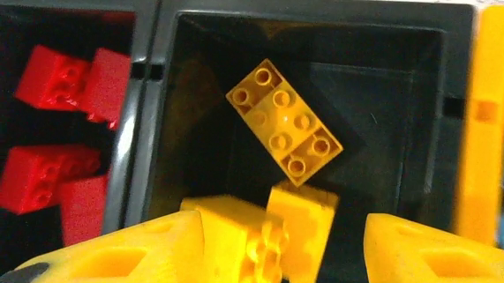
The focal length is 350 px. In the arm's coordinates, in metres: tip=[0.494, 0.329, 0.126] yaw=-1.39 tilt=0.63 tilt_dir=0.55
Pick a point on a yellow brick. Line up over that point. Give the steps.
Yellow brick: at (245, 238)
Where the gripper would land: (327, 194)
Gap right in the picture ≈ -0.027 m
Gap up in the picture ≈ -0.013 m
Picture right, in the arm's axes = (cos(yaw), sin(yaw)) = (cos(-1.39), sin(-1.39)) = (0.180, -0.984)
Picture up, in the arm's axes = (-sin(yaw), cos(yaw)) = (0.984, 0.180)
Move = gap right × picture right + gap up × picture up = -0.027 × (0.180, -0.984) + (-0.013) × (0.984, 0.180) = (-0.018, 0.024) m
Target = tip + move = (0.494, 0.329) + (-0.018, 0.024) = (0.476, 0.353) m
Distance to move = √((-0.018)² + 0.024²) = 0.030 m
Lined up before moving (within 0.02 m)? 0.030 ≥ 0.02, so no
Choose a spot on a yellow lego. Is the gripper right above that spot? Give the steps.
Yellow lego: at (297, 139)
Where the gripper would land: (327, 194)
Gap right in the picture ≈ -0.016 m
Gap up in the picture ≈ 0.026 m
Picture right, in the arm's axes = (cos(yaw), sin(yaw)) = (cos(-1.39), sin(-1.39)) = (0.180, -0.984)
Picture up, in the arm's axes = (-sin(yaw), cos(yaw)) = (0.984, 0.180)
Move = gap right × picture right + gap up × picture up = -0.016 × (0.180, -0.984) + 0.026 × (0.984, 0.180) = (0.023, 0.020) m
Target = tip + move = (0.494, 0.329) + (0.023, 0.020) = (0.517, 0.349) m
Distance to move = √(0.023² + 0.020²) = 0.030 m
Lined up (within 0.02 m)? 0.030 ≥ 0.02, so no
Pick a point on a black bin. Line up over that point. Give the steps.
Black bin: at (71, 22)
Where the gripper would land: (327, 194)
Gap right in the picture ≈ -0.127 m
Gap up in the picture ≈ 0.086 m
Picture right, in the arm's axes = (cos(yaw), sin(yaw)) = (cos(-1.39), sin(-1.39)) = (0.180, -0.984)
Picture up, in the arm's axes = (-sin(yaw), cos(yaw)) = (0.984, 0.180)
Move = gap right × picture right + gap up × picture up = -0.127 × (0.180, -0.984) + 0.086 × (0.984, 0.180) = (0.062, 0.140) m
Target = tip + move = (0.494, 0.329) + (0.062, 0.140) = (0.556, 0.469) m
Distance to move = √(0.062² + 0.140²) = 0.153 m
Lined up before moving (within 0.02 m)? 0.153 ≥ 0.02, so no
